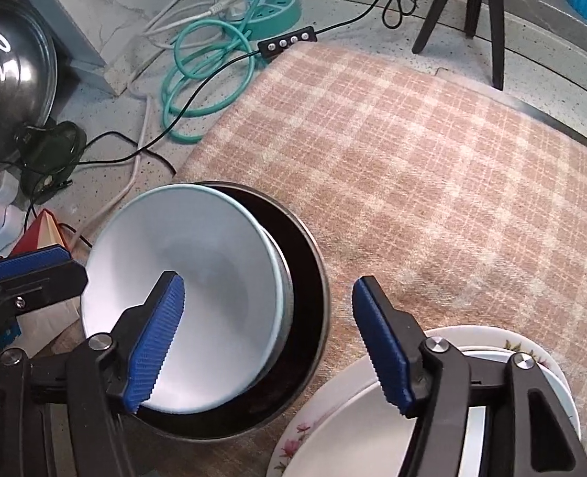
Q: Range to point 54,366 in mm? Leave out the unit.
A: 65
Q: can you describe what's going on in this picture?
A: a gripper with black and blue fingers is hovering over a tabletop with a checked cloth on it. on the left a pale bowl sits inside a dark round dish, and at the bottom right there are white dishes, one with a flowery rim. coiled teal cable and other wires are up in the back left corner.
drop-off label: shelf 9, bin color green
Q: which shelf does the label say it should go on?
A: it should go on shelf 9.
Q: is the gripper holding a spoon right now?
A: no, no spoon there
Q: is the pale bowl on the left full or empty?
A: it looks empty.
